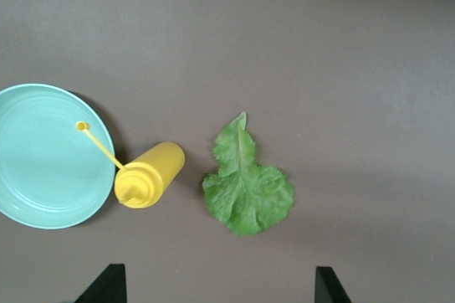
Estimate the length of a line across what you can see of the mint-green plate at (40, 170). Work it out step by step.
Real size ≈ 19.7 cm
Edge pixels: (44, 84), (44, 228)
Size in pixels = 228 - 84 = 144 px
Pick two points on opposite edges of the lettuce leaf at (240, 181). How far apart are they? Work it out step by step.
Real size ≈ 13.9 cm
Edge pixels: (216, 144), (269, 226)
Size in pixels = sqrt((269 - 216)^2 + (226 - 144)^2) = 98 px
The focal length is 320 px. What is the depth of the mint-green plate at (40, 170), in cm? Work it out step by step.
Depth = focal length * real size / size in pixels = 320 * 19.7 / 144 = 43.8 cm
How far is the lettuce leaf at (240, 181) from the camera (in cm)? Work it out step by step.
Depth = focal length * real size / size in pixels = 320 * 13.9 / 98 = 45.4 cm
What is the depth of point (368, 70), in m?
0.429
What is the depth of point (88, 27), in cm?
42.3
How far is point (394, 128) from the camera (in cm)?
44.2
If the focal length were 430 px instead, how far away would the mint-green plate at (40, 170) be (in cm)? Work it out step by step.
Depth = focal length * real size / size in pixels = 430 * 19.7 / 144 = 58.8 cm
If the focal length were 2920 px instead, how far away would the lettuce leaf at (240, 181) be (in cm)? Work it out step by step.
Depth = focal length * real size / size in pixels = 2920 * 13.9 / 98 = 414.2 cm
